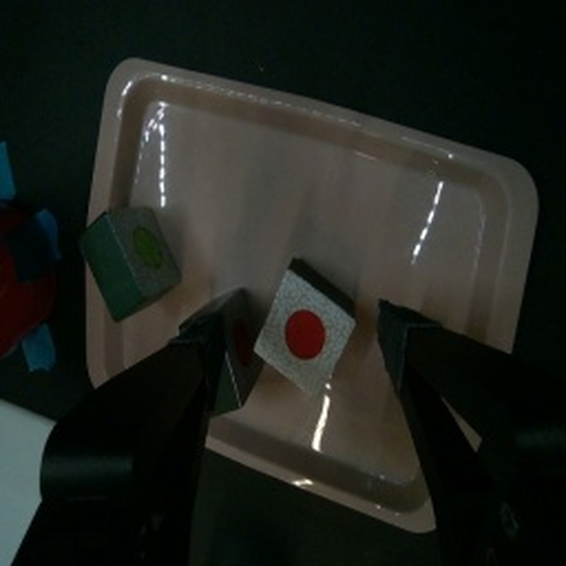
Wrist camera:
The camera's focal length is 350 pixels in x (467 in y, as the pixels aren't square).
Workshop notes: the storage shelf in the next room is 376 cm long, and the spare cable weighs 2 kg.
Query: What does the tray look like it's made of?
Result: Shiny plastic, by the look of it.
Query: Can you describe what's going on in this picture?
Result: A dark two-fingered gripper reaches over a pale pinkish tray holding a few blocks with coloured spots on them. The tray rests on a dark surface, and a red object with bits of blue tape sits off to the left. The lighting is quite dim, with a few bright reflections on the tray.
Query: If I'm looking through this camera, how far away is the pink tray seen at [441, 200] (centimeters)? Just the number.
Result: 16.4
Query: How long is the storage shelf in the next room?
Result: 376 cm
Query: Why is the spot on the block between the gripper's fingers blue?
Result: It isn't blue; that spot is red.
